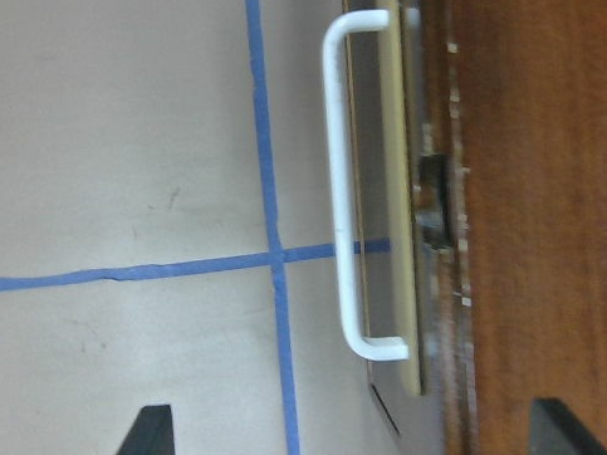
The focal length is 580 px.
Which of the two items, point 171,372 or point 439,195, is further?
point 171,372

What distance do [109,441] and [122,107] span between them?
0.823 ft

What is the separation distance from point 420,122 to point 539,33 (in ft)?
0.184

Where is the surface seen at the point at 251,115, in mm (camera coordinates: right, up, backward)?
(-38, 82, -422)

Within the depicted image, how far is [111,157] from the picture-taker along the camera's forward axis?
16.37 inches

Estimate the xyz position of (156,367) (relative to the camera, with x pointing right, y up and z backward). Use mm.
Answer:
(-111, -105, -443)

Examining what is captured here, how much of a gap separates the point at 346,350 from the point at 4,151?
0.951ft

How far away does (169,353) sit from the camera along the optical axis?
17.41 inches

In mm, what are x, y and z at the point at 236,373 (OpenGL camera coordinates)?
(-51, -112, -450)

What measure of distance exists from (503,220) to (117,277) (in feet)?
0.967

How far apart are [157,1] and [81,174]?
133mm

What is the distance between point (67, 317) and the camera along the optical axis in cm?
43.0

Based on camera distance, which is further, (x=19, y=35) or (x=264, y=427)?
(x=264, y=427)

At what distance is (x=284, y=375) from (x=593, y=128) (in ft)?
0.989

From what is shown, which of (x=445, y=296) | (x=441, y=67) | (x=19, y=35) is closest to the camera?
(x=441, y=67)

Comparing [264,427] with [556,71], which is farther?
[264,427]

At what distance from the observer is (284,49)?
41.7 cm

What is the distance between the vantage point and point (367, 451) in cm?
47.3

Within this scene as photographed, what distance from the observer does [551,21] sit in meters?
0.222

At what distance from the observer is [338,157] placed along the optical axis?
0.310 meters

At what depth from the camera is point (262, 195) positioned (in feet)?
1.417

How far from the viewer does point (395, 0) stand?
25.8cm

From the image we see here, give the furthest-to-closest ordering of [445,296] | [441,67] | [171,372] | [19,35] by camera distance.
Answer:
[171,372], [19,35], [445,296], [441,67]
